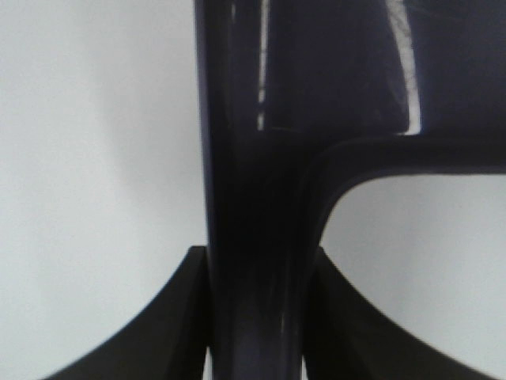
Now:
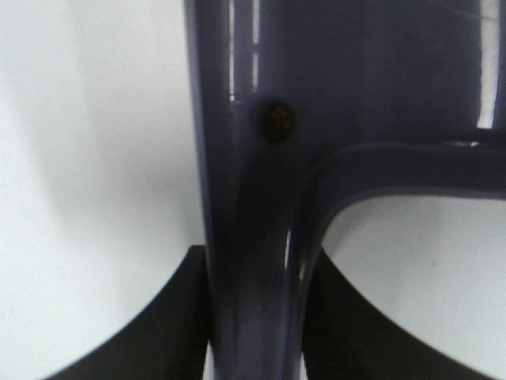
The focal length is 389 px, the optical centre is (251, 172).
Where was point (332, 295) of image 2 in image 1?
on the gripper
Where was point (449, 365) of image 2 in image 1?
on the gripper
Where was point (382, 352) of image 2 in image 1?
on the gripper
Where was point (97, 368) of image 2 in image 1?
on the gripper
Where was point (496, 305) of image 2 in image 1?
out of view
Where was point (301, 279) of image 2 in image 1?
on the gripper
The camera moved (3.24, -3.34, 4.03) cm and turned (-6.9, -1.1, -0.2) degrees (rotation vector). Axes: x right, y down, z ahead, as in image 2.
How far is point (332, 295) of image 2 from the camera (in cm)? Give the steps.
In image 1: it moves with the camera, so can't triangulate
Depth ≈ 8.8 cm
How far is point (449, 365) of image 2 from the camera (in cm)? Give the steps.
In image 1: it moves with the camera, so can't triangulate
Depth ≈ 6.3 cm
